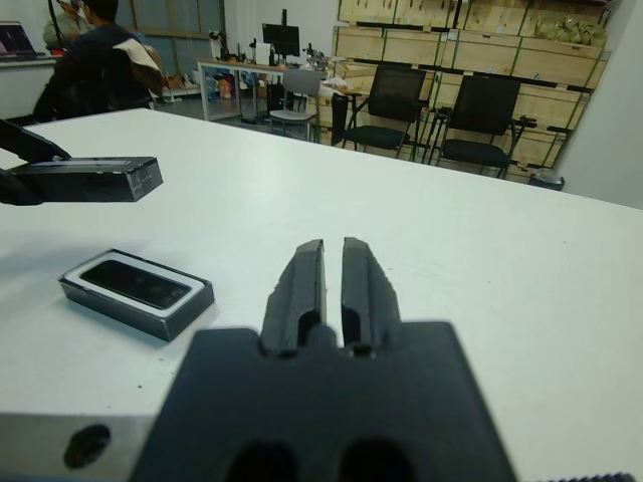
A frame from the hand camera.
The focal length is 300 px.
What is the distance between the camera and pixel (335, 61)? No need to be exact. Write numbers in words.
two thousand seven hundred eleven millimetres
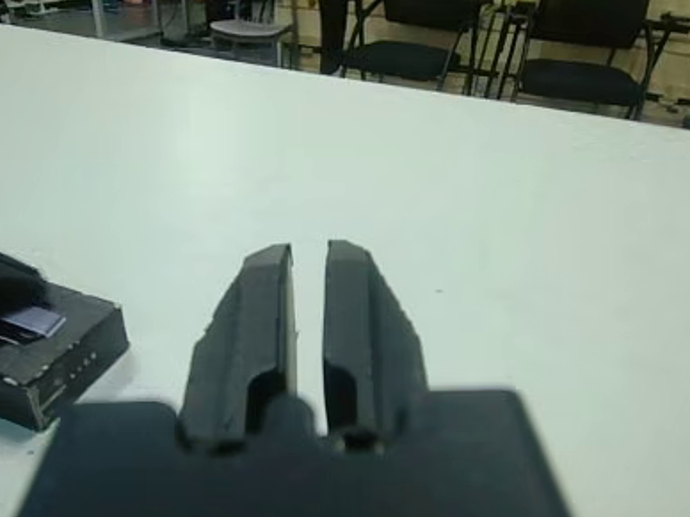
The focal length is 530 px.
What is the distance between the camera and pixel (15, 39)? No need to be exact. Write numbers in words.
seven hundred thirty-three millimetres
